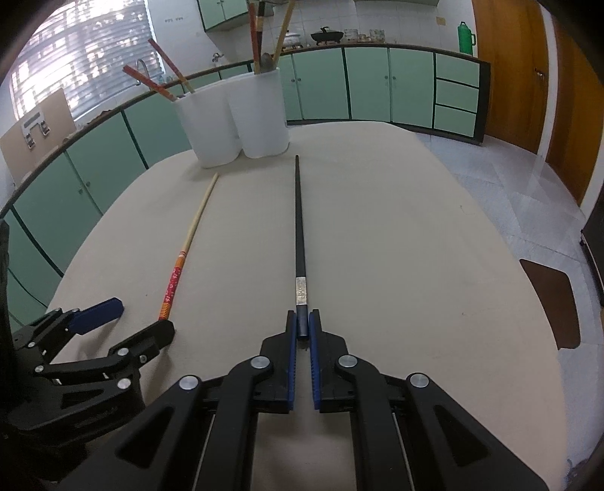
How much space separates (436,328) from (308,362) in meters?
0.075

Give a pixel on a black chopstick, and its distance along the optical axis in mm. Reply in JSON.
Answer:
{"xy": [298, 230], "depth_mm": 179}

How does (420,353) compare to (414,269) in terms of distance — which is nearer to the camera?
(420,353)

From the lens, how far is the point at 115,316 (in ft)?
0.484

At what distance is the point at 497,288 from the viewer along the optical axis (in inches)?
4.59

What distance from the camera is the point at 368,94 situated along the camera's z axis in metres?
1.523

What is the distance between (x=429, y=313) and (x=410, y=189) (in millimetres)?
131

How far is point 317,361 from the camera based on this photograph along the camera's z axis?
3.35 inches

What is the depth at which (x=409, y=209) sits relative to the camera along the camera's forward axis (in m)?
0.182

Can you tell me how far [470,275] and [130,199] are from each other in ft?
1.567

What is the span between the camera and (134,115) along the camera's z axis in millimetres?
945

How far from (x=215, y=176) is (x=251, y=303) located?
207 mm

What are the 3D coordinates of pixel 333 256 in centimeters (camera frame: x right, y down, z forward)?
(2.2, -0.1, 16.1)

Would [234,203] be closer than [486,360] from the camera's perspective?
No

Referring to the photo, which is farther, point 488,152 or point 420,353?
point 488,152

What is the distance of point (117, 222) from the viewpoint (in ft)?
0.908

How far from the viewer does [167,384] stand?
0.368ft

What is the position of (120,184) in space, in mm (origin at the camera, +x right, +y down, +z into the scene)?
(-1106, -444, 1044)
